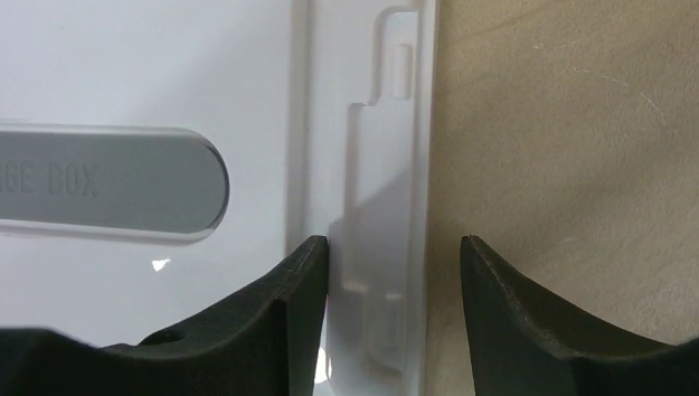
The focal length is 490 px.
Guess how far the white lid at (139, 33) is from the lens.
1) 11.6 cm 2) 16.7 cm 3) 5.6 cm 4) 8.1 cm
2)
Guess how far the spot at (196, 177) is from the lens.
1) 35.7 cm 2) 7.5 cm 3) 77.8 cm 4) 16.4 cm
4)
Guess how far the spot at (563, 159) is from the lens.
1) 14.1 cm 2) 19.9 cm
1)
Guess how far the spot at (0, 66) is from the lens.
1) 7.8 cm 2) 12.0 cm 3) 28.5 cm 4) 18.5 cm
4)
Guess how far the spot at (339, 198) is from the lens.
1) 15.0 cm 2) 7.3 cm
1)
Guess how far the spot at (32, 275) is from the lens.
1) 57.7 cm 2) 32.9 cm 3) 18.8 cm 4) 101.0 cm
3)
